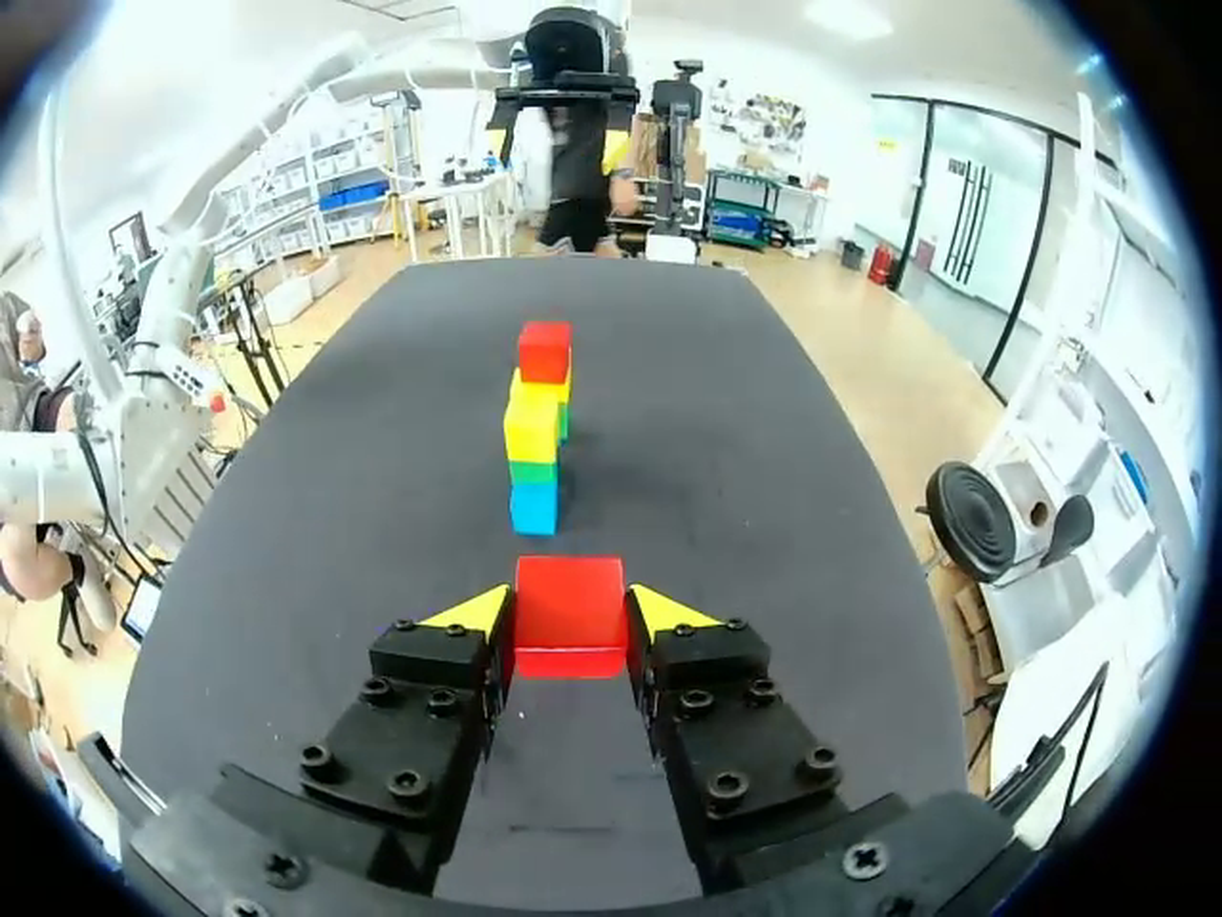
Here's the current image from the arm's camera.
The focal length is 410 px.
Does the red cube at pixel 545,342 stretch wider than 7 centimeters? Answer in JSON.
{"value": false}
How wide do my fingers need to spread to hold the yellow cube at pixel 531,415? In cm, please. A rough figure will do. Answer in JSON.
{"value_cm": 3}
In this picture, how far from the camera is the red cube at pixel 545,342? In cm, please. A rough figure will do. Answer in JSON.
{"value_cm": 25}
